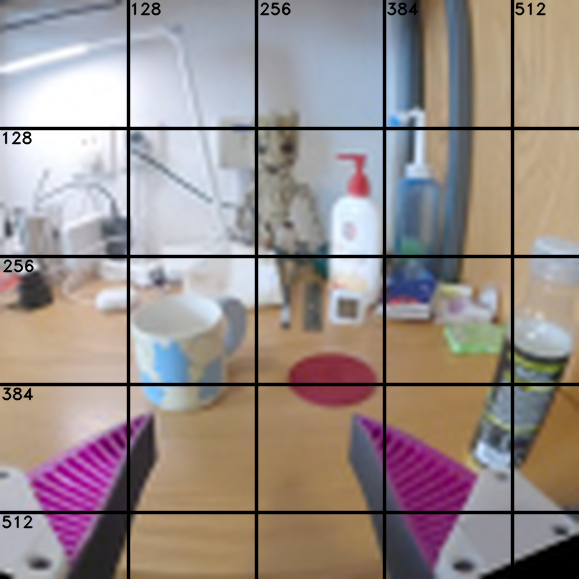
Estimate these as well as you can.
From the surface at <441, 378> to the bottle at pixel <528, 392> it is seven inches.
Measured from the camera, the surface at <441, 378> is sixteen inches away.
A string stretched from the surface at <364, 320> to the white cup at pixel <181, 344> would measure eleven inches.
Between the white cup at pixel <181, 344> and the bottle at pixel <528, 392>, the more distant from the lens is the white cup.
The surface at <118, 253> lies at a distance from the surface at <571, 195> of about twenty-five inches.
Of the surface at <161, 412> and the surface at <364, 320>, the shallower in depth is the surface at <161, 412>.
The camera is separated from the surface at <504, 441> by ten inches.
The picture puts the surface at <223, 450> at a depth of thirteen inches.
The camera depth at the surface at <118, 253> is twenty-five inches.
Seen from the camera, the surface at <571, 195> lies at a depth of fourteen inches.
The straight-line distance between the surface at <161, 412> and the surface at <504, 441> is eleven inches.
